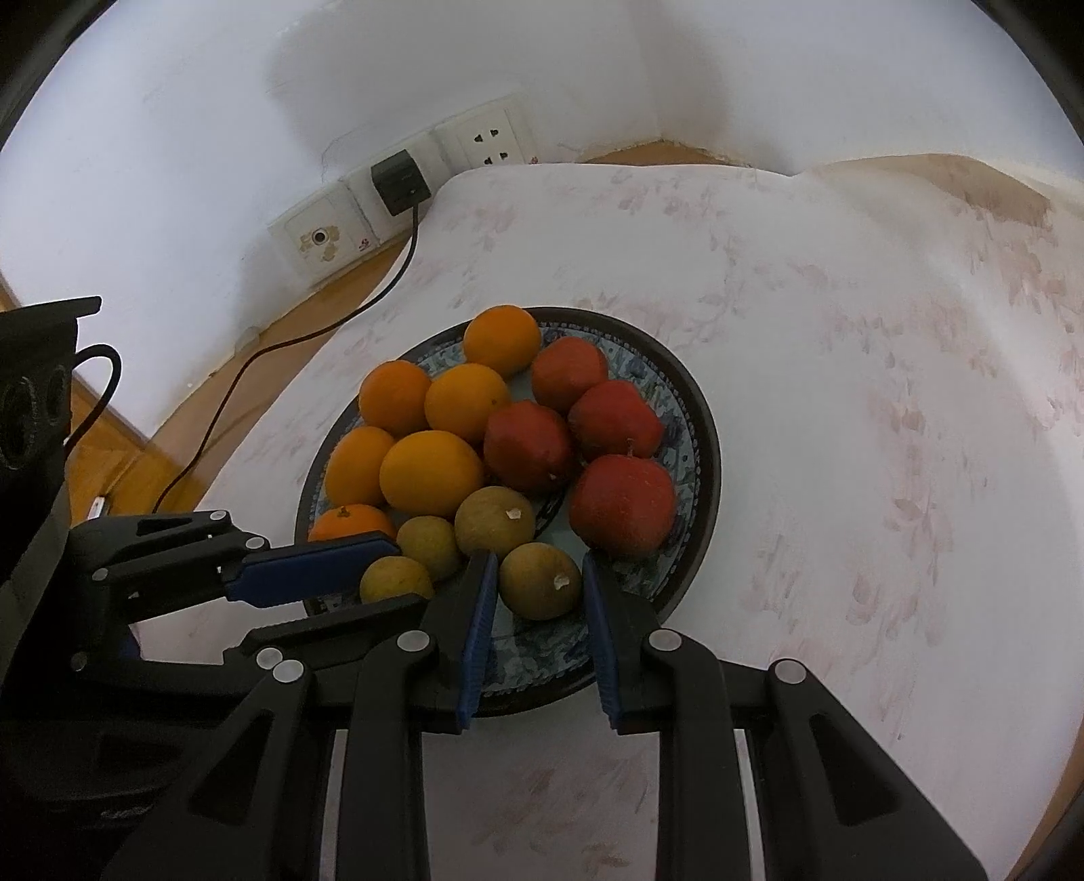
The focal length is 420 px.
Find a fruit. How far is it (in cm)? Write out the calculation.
Location: (622, 506)
Opposite edges: (571, 497), (674, 515)
Size in the image = √((674 − 571)² + (515 − 497)²) = 105 px
Real size ≈ 3.1 cm
Depth = focal length × real size / size in the image = 420 × 3.1 / 105 = 12.4 cm
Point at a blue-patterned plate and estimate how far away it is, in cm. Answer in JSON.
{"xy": [540, 662], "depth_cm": 11.4}
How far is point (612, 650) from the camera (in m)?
0.077
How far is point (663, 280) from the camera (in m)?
0.210
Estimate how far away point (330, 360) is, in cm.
27.2
